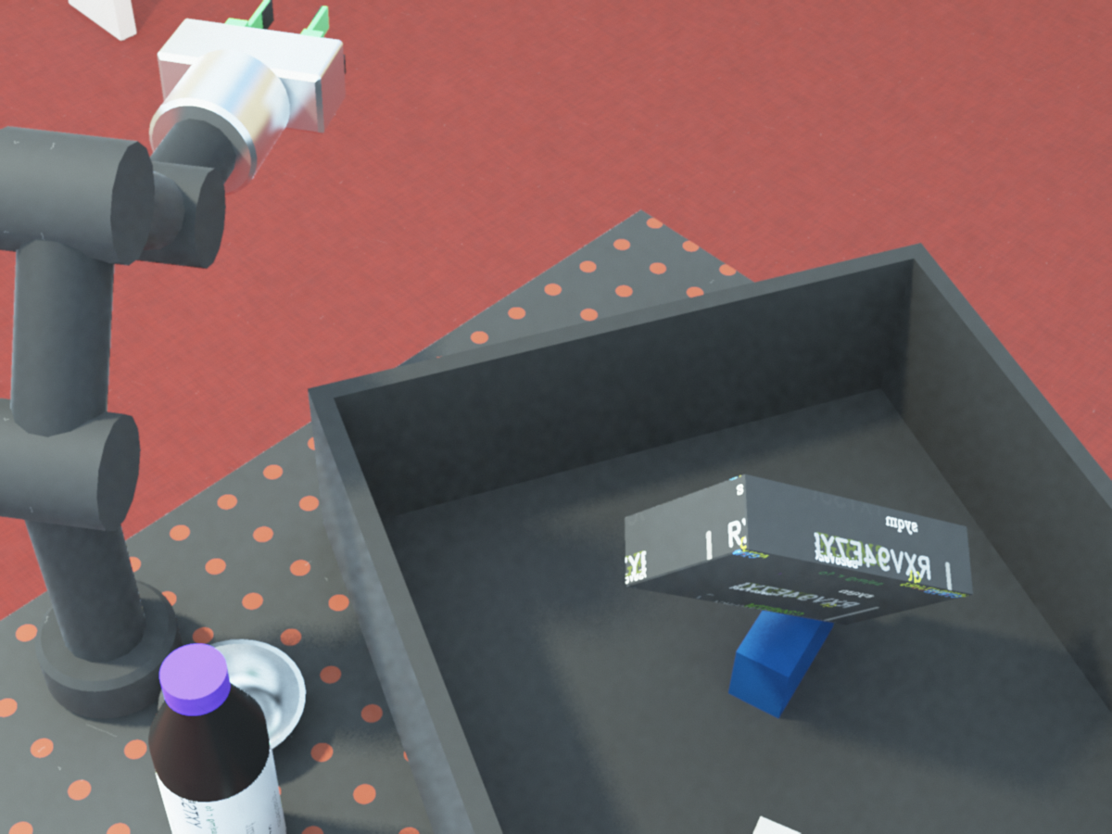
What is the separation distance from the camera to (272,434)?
91.64 inches

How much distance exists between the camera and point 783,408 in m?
1.071

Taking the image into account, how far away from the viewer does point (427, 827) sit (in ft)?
2.824

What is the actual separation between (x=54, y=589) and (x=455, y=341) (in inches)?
14.40

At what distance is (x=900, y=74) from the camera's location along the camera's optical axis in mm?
3000

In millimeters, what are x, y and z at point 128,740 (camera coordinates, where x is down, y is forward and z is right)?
(180, 891, -238)

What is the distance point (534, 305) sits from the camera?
3.758ft

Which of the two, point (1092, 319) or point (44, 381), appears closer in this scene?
point (44, 381)

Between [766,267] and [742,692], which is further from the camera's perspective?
[766,267]

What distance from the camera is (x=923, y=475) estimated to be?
1041 mm

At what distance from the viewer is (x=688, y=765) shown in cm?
88.8

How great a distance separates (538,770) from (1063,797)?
28.9 cm

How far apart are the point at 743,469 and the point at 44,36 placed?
235.5 centimetres

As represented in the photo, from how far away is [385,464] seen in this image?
96.7 cm

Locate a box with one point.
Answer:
(795, 552)

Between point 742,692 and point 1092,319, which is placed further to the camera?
point 1092,319

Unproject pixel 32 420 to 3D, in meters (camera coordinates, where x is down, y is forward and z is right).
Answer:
(0.002, 0.772, -0.252)

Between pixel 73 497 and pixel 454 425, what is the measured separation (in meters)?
0.261
